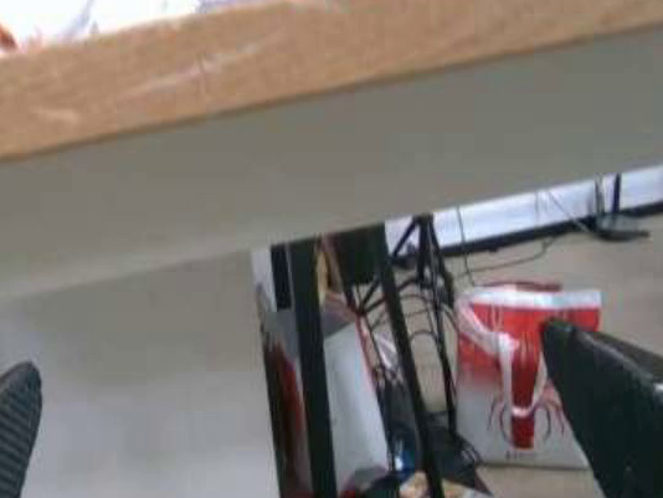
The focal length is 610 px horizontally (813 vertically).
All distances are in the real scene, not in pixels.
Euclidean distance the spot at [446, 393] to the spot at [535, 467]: 23.3 centimeters
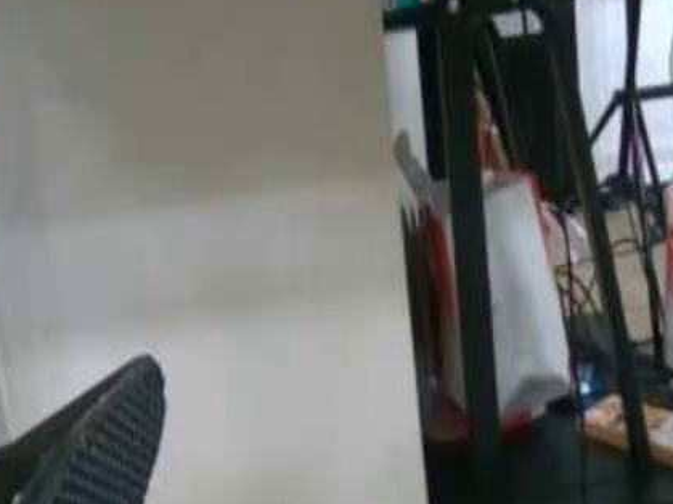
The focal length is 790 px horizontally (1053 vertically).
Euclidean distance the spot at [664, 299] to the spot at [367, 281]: 75.7 centimeters
